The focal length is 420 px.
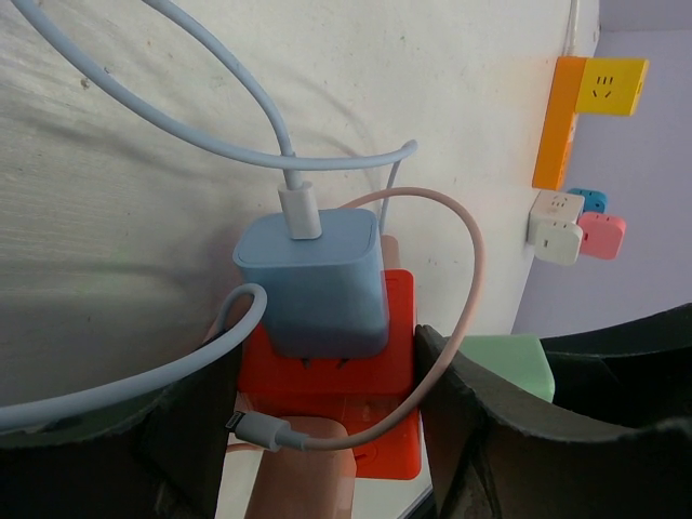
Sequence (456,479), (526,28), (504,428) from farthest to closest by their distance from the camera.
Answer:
(526,28), (456,479), (504,428)

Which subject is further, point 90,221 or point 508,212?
point 508,212

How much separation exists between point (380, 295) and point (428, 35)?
176 millimetres

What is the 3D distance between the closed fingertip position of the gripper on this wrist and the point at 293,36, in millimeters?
108

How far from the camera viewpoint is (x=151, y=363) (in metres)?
0.14

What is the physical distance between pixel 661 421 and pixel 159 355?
0.639 ft

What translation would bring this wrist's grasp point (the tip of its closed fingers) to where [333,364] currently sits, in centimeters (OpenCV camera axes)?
(0.2, 0.8, -1.3)

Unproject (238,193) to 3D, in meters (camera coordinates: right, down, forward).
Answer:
(-0.041, -0.025, 0.151)

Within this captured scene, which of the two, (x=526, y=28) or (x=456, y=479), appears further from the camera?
(x=526, y=28)

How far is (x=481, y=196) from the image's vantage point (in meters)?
0.39

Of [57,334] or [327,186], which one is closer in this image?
[57,334]

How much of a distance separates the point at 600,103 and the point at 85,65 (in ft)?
1.76

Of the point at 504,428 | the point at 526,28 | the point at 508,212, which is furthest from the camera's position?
the point at 508,212

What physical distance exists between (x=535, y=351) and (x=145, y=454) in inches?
4.99

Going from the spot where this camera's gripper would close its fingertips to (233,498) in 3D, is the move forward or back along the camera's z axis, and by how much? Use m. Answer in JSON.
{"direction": "forward", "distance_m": 0.047}

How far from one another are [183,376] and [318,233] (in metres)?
0.05

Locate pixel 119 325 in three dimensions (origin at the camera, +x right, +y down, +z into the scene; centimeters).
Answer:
(-7.0, 1.9, 12.6)

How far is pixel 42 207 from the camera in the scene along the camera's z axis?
0.10 meters

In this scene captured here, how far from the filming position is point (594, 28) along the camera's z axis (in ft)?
2.05

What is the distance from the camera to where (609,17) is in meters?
0.71

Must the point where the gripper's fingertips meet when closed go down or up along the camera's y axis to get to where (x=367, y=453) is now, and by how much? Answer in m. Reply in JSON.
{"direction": "down", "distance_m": 0.042}

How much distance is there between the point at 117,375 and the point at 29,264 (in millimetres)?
45

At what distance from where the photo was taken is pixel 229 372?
0.422 ft

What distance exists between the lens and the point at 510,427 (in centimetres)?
6.4

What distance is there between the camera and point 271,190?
165 mm

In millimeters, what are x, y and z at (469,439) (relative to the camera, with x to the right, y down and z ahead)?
(23, 34, 82)

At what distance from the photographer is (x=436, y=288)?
0.35 meters
